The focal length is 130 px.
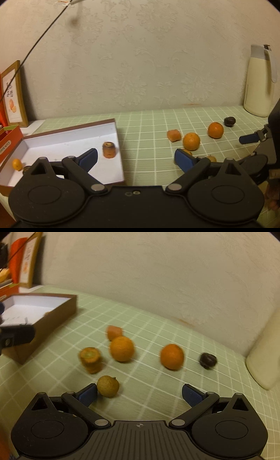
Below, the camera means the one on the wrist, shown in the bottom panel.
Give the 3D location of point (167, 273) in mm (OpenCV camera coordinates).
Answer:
(77, -229, 323)

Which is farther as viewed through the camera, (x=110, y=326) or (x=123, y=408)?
(x=110, y=326)

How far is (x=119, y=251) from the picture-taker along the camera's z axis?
0.326 meters

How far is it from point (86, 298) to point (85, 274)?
139 millimetres

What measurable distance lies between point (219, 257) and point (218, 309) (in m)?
0.156

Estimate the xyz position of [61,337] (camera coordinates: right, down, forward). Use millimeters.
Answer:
(-153, -32, 220)

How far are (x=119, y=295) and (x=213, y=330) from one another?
0.329m

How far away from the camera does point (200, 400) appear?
0.095m

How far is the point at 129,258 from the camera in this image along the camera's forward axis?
33.1cm

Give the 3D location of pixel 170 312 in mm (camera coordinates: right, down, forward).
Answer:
(92, -124, 387)

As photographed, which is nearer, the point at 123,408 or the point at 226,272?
the point at 123,408

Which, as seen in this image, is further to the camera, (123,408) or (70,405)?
(123,408)

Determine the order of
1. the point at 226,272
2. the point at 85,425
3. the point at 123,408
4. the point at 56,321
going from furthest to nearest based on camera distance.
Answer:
the point at 226,272 → the point at 56,321 → the point at 123,408 → the point at 85,425

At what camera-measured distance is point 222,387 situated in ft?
0.680

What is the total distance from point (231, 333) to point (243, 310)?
0.279 ft

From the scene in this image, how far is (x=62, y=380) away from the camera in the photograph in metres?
0.155

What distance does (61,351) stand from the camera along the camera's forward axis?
19.2 cm

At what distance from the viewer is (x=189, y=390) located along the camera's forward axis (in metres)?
0.118

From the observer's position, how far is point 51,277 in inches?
18.46

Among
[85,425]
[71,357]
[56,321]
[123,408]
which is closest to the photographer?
[85,425]

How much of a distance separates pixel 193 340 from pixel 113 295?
1.000 feet

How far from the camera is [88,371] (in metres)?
0.174

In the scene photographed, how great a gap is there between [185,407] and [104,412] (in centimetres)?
10.8
